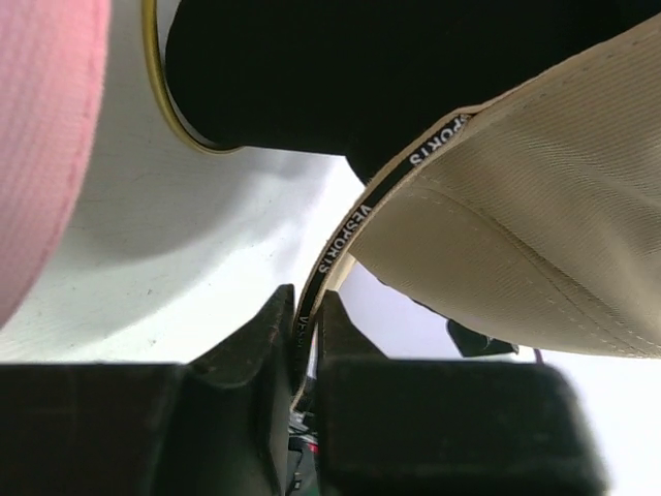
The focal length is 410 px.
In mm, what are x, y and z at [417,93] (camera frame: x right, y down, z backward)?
(32, -53, -135)

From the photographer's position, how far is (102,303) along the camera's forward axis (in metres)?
0.187

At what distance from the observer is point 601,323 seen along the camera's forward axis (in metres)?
0.158

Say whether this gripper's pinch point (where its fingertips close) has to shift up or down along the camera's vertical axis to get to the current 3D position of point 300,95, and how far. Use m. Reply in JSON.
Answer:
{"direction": "up", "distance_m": 0.074}

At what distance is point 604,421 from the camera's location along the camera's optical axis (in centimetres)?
82.4

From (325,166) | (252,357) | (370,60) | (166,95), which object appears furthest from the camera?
(325,166)

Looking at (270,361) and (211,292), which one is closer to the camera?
(270,361)

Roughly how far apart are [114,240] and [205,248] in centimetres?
8.0

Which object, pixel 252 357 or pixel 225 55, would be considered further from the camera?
pixel 225 55

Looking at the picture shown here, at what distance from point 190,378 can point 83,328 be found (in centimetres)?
17.1

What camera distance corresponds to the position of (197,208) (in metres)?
0.227

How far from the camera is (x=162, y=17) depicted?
0.487 feet

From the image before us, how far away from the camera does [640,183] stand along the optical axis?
0.116 meters

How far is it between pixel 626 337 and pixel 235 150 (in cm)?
20.9

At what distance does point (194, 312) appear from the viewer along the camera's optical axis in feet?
0.915

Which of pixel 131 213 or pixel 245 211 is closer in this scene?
pixel 131 213

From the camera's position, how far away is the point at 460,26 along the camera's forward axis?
0.124 metres

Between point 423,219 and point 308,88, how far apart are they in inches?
2.52

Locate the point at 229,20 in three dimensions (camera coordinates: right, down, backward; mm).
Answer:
(-34, -85, -148)

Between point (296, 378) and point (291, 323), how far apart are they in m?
0.020

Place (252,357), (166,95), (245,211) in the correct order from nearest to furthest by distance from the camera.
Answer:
(252,357) < (166,95) < (245,211)

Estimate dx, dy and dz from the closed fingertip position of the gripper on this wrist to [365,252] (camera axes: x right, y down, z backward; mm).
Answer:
(22, -16, -13)

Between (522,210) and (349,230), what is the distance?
6.5cm

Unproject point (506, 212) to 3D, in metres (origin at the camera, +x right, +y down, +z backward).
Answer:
(0.064, -0.014, -0.140)

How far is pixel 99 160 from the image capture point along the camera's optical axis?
0.494 ft

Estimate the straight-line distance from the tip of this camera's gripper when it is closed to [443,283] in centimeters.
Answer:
5.9

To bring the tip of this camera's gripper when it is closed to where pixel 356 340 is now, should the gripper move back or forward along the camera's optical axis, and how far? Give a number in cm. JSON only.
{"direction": "back", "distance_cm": 5.6}
